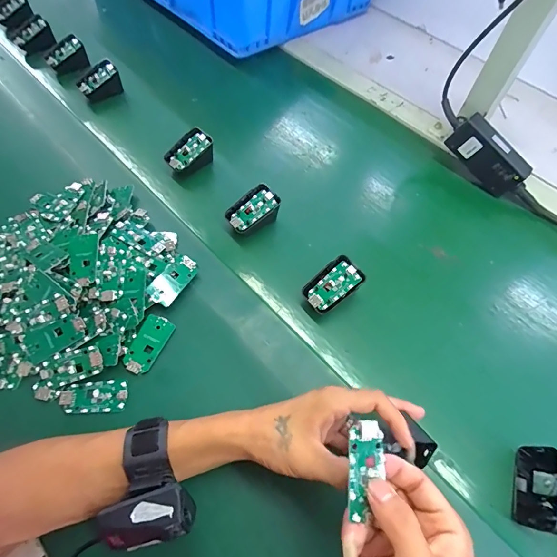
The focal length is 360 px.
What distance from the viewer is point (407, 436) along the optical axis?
28.5 centimetres

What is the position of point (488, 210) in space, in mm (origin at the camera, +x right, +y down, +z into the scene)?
(318, -103, 550)

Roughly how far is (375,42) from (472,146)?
400 millimetres

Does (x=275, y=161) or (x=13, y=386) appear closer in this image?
(x=13, y=386)

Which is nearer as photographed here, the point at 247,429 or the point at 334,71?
the point at 247,429

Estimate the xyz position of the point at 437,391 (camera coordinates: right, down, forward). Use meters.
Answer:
(0.183, 0.130, 0.416)

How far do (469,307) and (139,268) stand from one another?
39.7 centimetres

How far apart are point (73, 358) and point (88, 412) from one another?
57mm

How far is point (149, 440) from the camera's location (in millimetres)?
289

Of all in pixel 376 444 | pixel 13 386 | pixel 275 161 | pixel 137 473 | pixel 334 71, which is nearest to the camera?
pixel 376 444

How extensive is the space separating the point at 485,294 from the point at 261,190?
1.025 feet

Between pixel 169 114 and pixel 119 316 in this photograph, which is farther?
pixel 169 114

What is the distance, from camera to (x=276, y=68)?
758 mm

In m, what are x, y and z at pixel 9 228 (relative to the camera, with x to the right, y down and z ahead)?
(-0.341, -0.063, 0.455)

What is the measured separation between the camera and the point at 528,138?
62.0 centimetres

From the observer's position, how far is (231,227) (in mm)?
476

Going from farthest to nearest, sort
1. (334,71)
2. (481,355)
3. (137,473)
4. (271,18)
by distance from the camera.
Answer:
1. (334,71)
2. (271,18)
3. (481,355)
4. (137,473)

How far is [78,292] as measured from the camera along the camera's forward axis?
391mm

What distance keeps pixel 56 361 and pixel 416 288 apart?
16.45 inches

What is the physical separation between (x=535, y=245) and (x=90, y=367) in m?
0.585

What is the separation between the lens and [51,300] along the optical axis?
0.382m

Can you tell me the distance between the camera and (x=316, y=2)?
71.3cm

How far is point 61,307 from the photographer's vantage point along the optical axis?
379 mm
